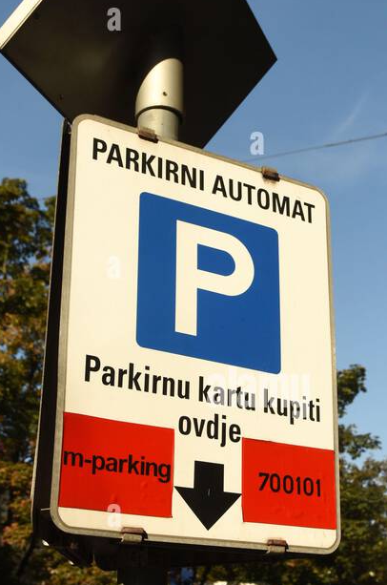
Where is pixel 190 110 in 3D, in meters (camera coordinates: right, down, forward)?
(-0.01, -0.52, 2.73)

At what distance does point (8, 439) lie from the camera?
1024 inches

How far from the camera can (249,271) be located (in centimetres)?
218

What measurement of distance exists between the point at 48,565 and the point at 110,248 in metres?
26.2

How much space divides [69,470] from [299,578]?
1968 cm

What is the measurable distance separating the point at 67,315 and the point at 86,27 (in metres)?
0.85

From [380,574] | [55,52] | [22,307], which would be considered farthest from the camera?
[380,574]

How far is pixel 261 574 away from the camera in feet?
62.9

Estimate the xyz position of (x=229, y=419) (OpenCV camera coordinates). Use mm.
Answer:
(79, 280, 1971)

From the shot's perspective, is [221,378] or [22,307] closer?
[221,378]

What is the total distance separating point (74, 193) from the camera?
2018mm

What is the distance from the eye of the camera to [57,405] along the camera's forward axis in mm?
1771

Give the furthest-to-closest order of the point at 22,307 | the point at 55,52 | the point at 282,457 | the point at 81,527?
the point at 22,307, the point at 55,52, the point at 282,457, the point at 81,527

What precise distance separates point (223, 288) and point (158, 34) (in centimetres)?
74

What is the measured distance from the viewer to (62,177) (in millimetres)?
2151

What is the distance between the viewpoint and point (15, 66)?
7.79ft

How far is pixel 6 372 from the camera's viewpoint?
24532mm

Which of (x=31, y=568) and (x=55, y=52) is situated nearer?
(x=55, y=52)

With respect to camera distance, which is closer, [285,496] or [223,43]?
[285,496]

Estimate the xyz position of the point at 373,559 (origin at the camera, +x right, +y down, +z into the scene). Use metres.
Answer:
(4.97, 7.36, 23.83)

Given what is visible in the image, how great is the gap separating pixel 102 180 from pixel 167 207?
0.16 meters

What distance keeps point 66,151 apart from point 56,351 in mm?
518

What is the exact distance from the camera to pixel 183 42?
2518 mm
